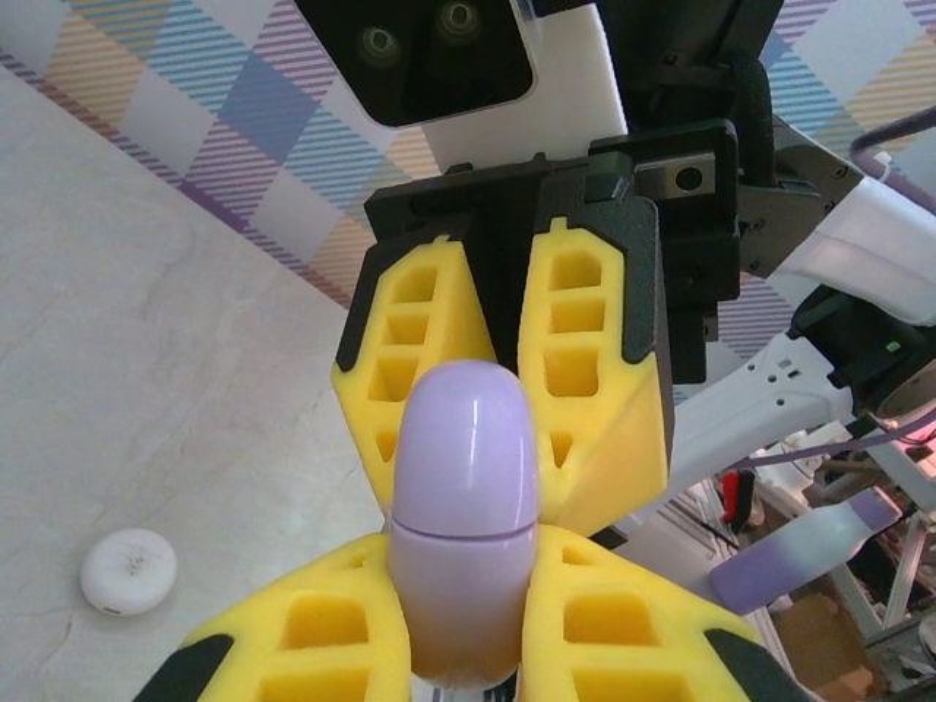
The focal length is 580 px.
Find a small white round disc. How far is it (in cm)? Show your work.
Location: (127, 571)
Endpoints: (128, 530), (128, 614)
Apparent size = 614 - 530 = 84 px
Actual size ~ 4.7 cm
Distance = focal length * actual size / apparent size = 580 * 4.7 / 84 = 32.5 cm
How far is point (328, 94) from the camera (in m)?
0.634
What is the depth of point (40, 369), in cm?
39.0
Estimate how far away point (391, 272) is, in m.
0.133
